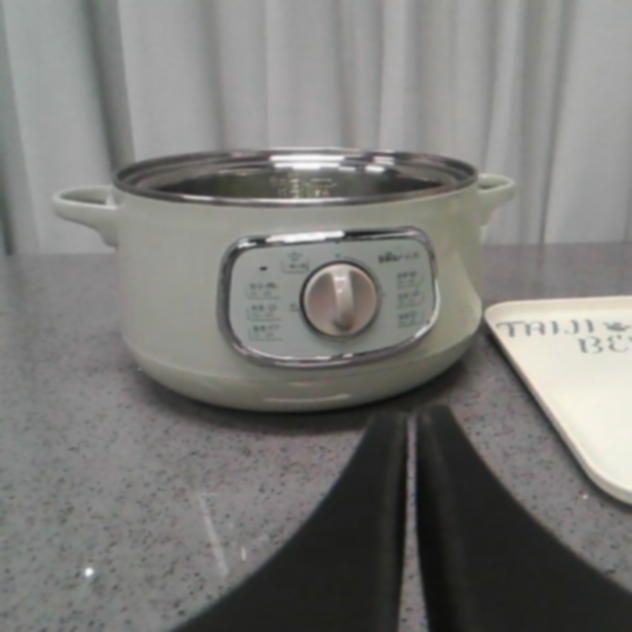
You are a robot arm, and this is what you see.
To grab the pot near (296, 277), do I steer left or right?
left
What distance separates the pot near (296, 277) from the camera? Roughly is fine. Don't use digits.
thirty-four centimetres
